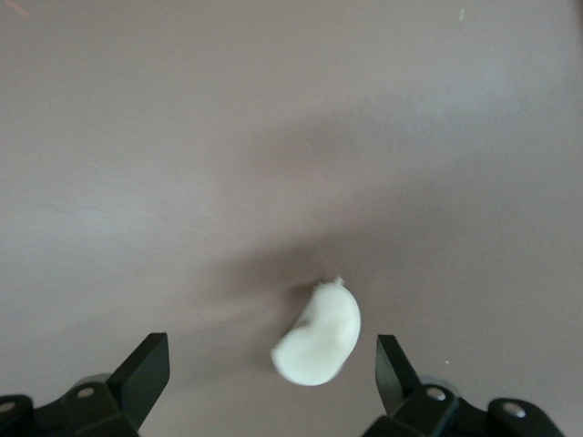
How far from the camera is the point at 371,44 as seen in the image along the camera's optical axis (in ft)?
0.755

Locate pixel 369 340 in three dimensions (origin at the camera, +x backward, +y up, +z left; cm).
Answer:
(-25.4, -8.5, -5.4)

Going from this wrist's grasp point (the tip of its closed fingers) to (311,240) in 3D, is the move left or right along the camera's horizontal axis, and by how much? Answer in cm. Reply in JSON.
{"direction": "right", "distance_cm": 2.2}

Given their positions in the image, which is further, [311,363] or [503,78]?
[503,78]

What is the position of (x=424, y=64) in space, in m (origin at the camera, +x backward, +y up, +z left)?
(-0.235, 0.106, -0.087)

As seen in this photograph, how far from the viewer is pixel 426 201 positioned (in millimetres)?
246

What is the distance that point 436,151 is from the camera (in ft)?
0.795

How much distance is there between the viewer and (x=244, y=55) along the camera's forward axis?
0.733ft

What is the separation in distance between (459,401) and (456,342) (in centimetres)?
17.6

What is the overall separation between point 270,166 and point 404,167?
0.091 m

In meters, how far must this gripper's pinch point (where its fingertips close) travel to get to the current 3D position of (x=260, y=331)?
0.083

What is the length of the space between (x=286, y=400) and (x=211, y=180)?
164 millimetres

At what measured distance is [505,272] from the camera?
25.7cm

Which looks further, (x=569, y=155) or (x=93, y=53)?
(x=569, y=155)

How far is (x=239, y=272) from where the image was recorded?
238 millimetres

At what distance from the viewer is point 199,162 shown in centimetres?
22.8

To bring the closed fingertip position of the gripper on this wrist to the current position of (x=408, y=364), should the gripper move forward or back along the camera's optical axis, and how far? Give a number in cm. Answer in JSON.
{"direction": "back", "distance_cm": 4.1}

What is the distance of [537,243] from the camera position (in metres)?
0.258

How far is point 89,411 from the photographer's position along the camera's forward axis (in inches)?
3.84

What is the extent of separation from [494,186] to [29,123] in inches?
12.16

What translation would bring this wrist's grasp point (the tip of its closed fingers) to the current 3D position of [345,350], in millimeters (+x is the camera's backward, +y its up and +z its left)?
(-53, -17, -42)

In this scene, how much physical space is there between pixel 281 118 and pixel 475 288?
184 millimetres

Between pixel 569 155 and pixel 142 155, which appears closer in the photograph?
pixel 142 155

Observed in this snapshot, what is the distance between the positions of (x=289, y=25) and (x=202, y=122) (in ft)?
0.273

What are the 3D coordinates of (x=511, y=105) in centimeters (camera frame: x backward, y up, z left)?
(-24.4, 8.2, -15.1)
